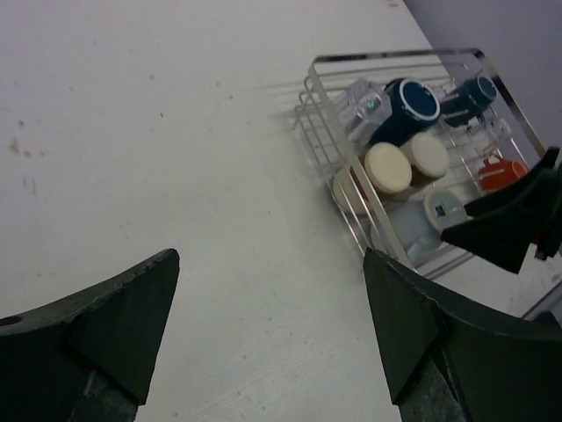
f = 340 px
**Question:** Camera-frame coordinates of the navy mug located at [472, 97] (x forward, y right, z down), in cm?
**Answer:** (58.4, 32.1, -20.1)

